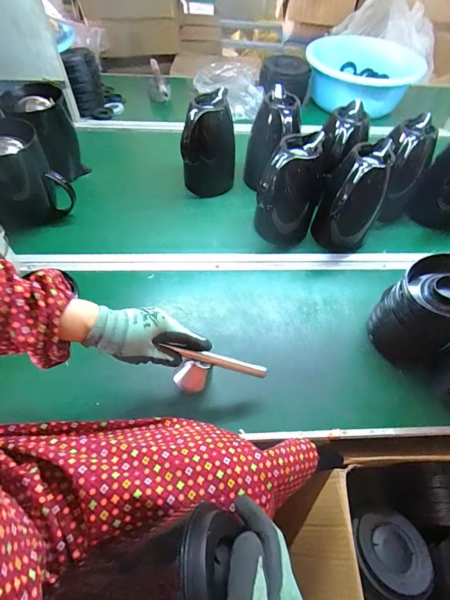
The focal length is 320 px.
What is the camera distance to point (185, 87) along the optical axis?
110.0 centimetres

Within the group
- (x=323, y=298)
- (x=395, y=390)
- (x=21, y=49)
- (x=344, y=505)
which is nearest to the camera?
(x=344, y=505)

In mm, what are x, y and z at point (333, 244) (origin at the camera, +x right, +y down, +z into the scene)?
(260, -132, 756)

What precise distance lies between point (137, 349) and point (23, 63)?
89.3 cm

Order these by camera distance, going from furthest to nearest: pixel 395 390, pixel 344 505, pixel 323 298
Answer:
1. pixel 323 298
2. pixel 395 390
3. pixel 344 505

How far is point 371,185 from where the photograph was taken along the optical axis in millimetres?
676

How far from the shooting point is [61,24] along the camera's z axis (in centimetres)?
96.0

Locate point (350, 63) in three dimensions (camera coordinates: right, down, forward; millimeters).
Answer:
(466, -879, 1176)

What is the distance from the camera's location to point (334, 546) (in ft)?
1.506

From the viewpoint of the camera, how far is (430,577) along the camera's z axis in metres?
0.466

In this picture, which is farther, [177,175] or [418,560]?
[177,175]

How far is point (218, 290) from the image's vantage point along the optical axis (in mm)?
639

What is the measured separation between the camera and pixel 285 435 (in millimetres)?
488

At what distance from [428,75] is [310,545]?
76.08 inches

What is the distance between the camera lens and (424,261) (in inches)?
19.80

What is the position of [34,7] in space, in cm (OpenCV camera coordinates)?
(-42.8, -65.7, 71.1)

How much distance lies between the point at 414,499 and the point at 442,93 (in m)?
1.344

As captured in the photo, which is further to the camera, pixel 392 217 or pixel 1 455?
pixel 392 217

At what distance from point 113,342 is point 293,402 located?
1.029 feet

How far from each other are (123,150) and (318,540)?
3.374 feet

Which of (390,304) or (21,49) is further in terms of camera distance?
(21,49)

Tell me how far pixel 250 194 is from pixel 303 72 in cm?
50.5

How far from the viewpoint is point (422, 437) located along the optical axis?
518mm
